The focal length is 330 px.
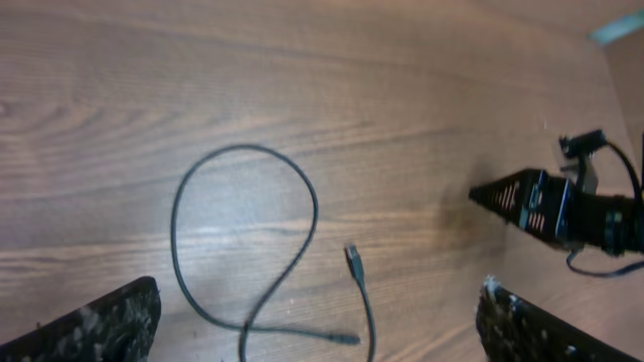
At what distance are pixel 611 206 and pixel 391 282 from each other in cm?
24.5

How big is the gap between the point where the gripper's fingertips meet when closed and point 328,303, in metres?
0.283

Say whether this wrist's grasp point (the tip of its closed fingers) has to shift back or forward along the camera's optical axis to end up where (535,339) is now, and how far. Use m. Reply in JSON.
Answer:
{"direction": "back", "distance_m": 0.025}

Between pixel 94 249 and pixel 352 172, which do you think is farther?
pixel 352 172

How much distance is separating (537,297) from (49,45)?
2.308 ft

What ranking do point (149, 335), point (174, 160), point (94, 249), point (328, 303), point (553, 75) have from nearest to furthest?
1. point (149, 335)
2. point (94, 249)
3. point (174, 160)
4. point (328, 303)
5. point (553, 75)

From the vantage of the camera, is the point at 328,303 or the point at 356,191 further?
the point at 356,191

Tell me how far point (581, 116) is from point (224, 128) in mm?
757

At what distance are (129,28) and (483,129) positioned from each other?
51.5 centimetres

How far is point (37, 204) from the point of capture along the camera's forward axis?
0.870 feet

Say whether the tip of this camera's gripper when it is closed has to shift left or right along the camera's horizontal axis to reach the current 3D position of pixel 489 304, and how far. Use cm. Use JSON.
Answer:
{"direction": "right", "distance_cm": 4.7}

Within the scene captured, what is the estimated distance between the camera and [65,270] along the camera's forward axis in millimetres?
265

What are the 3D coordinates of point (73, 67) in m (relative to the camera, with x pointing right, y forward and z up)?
(-0.228, 0.296, 0.105)

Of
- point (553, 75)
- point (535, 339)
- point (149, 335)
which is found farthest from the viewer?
point (553, 75)

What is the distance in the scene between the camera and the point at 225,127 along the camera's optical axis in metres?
0.349

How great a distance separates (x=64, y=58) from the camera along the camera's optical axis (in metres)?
0.295

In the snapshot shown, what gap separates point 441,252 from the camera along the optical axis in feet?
1.469

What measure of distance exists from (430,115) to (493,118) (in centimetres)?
15.0

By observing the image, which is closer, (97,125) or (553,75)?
(97,125)

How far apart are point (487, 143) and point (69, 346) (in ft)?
1.914

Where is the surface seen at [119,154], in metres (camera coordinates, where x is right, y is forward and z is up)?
(-0.188, 0.299, 0.025)

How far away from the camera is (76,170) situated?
0.282 m

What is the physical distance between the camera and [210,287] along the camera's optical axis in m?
0.311

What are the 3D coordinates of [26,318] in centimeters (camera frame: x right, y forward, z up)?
(-22.7, 24.9, -10.5)

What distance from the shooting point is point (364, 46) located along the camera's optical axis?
46.0 centimetres

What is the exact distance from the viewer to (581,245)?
365 mm

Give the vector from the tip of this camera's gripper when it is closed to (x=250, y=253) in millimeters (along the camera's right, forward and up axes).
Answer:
(-74, 238, -40)
